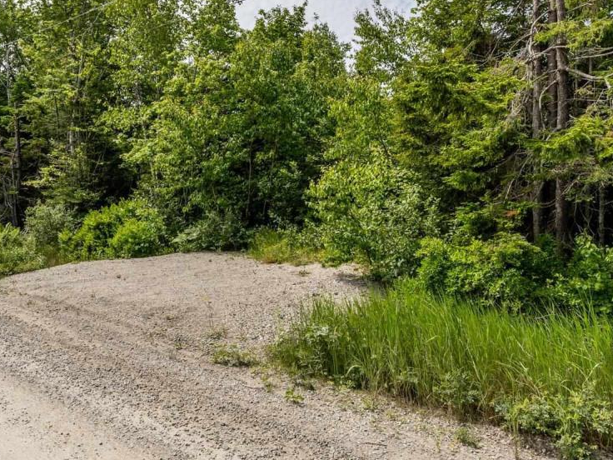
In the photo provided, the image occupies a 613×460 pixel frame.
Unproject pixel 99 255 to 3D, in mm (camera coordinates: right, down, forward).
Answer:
(-4867, 555, 9891)

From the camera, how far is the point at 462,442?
3.25 m

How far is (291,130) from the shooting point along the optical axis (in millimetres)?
11189

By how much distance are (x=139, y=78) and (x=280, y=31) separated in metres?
11.6

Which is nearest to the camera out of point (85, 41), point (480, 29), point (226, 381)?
point (226, 381)

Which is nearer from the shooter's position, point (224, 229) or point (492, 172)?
point (492, 172)

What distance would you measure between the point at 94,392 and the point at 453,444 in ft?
8.96

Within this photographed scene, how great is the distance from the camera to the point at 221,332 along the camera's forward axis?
17.2ft

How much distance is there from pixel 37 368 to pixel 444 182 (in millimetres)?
5947

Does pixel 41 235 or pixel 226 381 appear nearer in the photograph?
pixel 226 381

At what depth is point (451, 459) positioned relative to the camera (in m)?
3.03

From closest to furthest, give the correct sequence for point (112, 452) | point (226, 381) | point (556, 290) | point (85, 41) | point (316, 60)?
point (112, 452)
point (226, 381)
point (556, 290)
point (85, 41)
point (316, 60)

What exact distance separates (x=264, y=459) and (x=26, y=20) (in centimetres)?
1943

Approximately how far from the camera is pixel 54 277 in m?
7.73

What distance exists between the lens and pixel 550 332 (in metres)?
4.42

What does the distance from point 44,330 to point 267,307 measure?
279 centimetres

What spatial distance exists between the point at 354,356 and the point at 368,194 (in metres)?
3.77

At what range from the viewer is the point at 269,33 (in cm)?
1922

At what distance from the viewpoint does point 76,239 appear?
10.4 meters

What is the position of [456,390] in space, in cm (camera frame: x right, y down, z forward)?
(108, 120, 370)

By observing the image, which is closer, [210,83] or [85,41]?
[210,83]

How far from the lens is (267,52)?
10.9 metres

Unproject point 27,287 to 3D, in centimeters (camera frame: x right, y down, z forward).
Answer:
(-471, 93, 702)
